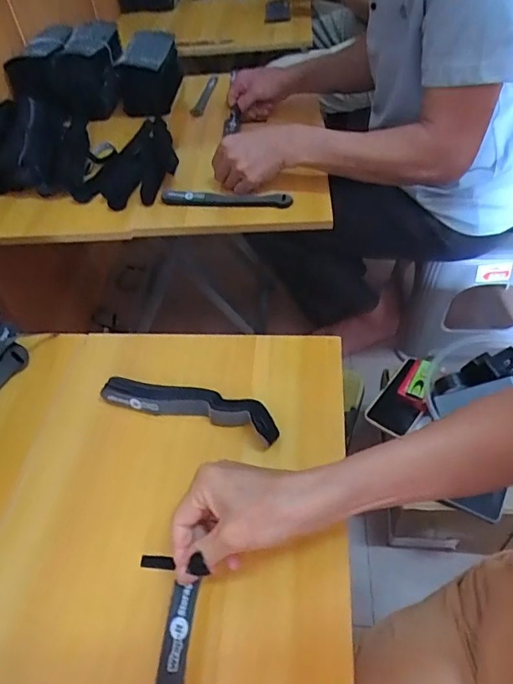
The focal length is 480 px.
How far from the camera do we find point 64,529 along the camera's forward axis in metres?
0.419

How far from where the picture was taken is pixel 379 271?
43.46 inches

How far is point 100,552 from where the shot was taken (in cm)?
41.1

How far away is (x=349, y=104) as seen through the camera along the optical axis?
1.280 m

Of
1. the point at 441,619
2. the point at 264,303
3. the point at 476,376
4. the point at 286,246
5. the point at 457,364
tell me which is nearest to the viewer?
the point at 441,619

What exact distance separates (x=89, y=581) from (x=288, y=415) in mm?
237

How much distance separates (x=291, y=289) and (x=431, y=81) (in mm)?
553

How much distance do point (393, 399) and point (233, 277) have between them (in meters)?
0.598

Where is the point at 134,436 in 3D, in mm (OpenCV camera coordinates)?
(-121, 94, 473)

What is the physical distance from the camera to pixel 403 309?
1.147 meters

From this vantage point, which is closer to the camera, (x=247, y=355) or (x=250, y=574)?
(x=250, y=574)

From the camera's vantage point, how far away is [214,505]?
0.334 m

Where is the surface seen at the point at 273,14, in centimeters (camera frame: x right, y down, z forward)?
(4.5, -85.6, 124.8)

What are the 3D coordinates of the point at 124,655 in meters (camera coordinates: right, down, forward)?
(-0.105, 0.249, 0.379)

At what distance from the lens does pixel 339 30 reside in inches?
53.63

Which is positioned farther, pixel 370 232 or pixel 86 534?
pixel 370 232

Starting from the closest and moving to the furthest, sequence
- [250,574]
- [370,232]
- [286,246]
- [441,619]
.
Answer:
[250,574], [441,619], [370,232], [286,246]

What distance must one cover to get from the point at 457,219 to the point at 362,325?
416mm

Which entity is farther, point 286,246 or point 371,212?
point 286,246

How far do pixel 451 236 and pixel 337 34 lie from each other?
2.987 feet

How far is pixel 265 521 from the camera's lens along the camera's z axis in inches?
12.38

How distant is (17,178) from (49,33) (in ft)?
1.300

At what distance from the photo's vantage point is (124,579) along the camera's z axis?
40.3 centimetres
